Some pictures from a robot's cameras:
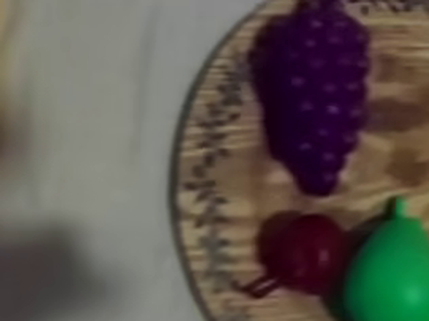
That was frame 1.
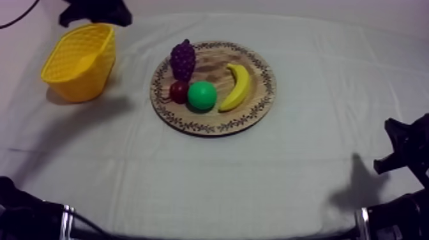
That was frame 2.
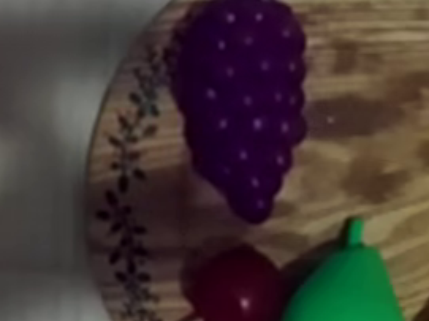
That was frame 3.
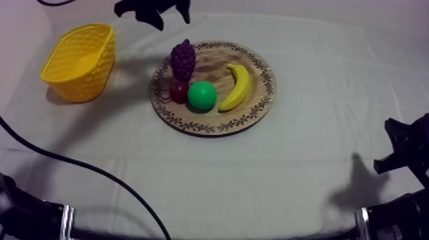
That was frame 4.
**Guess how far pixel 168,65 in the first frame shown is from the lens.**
~419 millimeters.

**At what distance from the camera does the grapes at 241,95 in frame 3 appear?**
~303 millimeters.

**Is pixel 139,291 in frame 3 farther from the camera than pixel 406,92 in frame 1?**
Nope.

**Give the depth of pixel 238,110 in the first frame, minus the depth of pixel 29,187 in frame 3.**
56 millimeters.

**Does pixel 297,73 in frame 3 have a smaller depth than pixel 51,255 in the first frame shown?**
Yep.

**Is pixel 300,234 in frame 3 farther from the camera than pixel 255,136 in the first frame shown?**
Nope.

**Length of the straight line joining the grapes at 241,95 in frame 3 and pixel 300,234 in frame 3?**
~94 millimeters.

